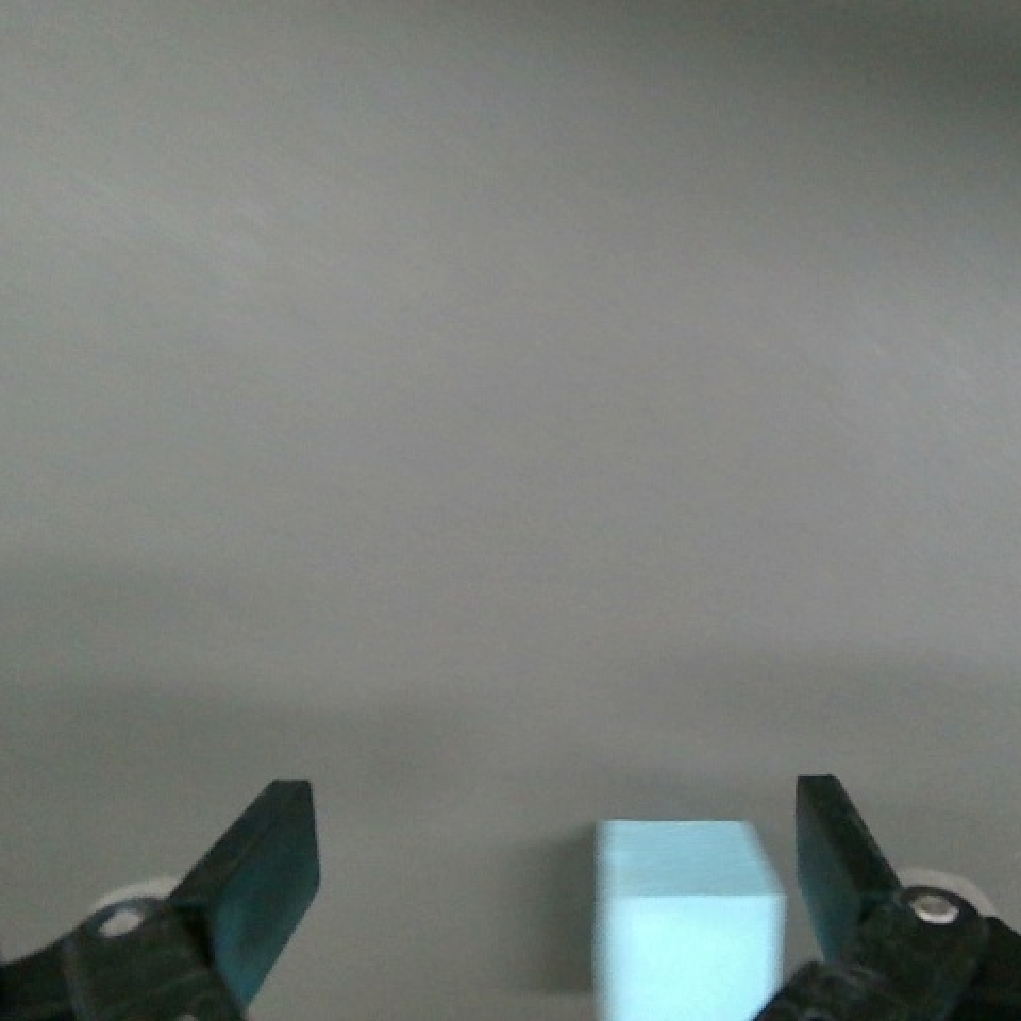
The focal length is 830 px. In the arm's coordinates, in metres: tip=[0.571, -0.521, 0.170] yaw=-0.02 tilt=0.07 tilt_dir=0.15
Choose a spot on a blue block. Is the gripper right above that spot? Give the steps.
Blue block: at (690, 919)
Spot straight below the gripper: (556, 642)
Offset right in the image: about 0.045 m
Offset up in the image: about -0.088 m
Image right, in the arm's axes = (cos(yaw), sin(yaw)) = (cos(-0.02), sin(-0.02)) = (1.000, -0.020)
Image up, in the arm's axes = (-sin(yaw), cos(yaw)) = (0.020, 1.000)
Move = offset right * image right + offset up * image up = 0.045 * (1.000, -0.020) + (-0.088) * (0.020, 1.000) = (0.043, -0.089) m
Target = tip + move = (0.571, -0.521) + (0.043, -0.089) = (0.614, -0.610) m
Distance to move = sqrt(0.043^2 + (-0.089)^2) = 0.099 m
Lined up (within 0.02 m)? 0.099 >= 0.02, so no
